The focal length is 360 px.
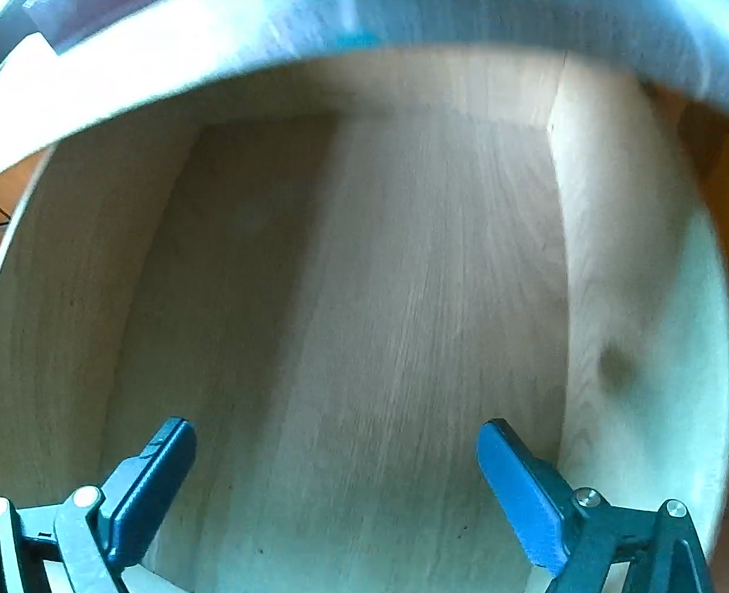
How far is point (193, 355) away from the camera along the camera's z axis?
8.01 inches

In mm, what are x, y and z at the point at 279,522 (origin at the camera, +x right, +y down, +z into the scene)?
(-43, 120, 161)

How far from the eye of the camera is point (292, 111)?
265 millimetres

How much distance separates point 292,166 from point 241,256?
3.06 inches

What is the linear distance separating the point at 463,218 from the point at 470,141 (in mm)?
69

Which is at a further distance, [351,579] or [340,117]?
[340,117]

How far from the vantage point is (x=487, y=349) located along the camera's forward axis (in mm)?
185

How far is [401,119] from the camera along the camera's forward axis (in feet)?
0.826

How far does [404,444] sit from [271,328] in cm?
9.9

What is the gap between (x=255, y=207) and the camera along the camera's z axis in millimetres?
238

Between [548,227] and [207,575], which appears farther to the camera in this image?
[548,227]

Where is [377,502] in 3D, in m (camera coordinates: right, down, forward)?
(0.008, 0.103, 0.162)

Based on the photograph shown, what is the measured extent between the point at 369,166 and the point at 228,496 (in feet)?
0.743

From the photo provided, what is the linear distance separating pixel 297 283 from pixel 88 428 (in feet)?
0.576

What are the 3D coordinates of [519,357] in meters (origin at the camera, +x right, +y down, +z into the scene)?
(0.084, 0.032, 0.181)

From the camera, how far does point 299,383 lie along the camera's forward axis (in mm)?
190

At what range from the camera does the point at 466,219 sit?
215 mm

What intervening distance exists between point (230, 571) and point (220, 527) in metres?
0.028

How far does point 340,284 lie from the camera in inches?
8.22

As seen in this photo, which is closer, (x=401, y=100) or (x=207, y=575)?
(x=207, y=575)

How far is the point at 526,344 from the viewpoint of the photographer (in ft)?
0.602
